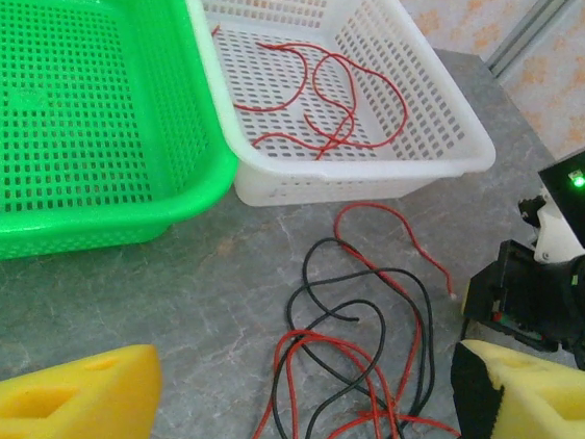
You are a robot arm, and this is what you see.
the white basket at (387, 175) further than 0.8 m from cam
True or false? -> False
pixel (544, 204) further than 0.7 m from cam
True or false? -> False
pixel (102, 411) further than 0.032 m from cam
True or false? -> True
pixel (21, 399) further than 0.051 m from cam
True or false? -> True
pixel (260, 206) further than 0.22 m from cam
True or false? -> True
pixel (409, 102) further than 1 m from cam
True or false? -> False
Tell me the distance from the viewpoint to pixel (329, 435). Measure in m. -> 0.297
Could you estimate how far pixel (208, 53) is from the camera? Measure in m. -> 0.312
